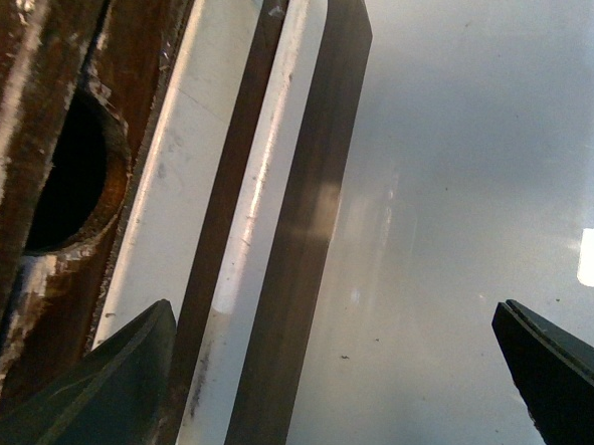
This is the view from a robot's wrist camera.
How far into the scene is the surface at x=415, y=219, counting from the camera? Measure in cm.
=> around 26.2 cm
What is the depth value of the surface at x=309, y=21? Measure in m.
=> around 0.117 m
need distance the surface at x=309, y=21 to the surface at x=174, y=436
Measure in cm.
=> around 11.7 cm
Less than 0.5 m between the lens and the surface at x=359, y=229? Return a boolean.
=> true
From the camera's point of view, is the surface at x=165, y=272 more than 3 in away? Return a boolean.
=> true
